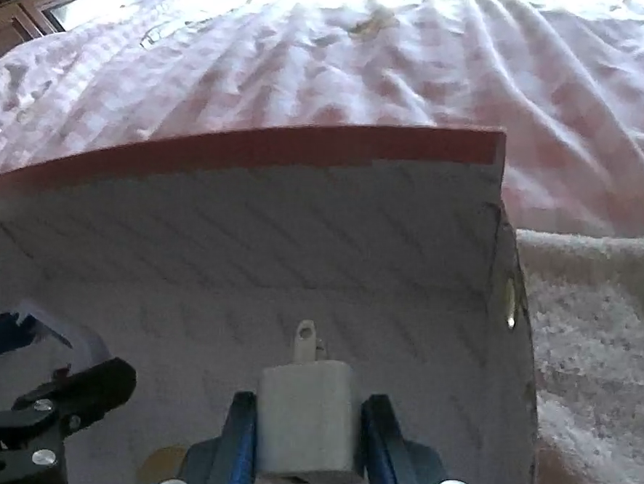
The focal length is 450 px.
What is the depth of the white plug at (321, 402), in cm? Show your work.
Actual size: about 2.4 cm
Endpoints: (258, 402), (357, 402)
Apparent size = 357 - 258 = 99 px
Depth = focal length * actual size / apparent size = 450 * 2.4 / 99 = 10.9 cm
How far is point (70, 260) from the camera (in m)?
0.238
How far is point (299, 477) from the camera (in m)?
0.106
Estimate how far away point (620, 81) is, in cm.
24.6
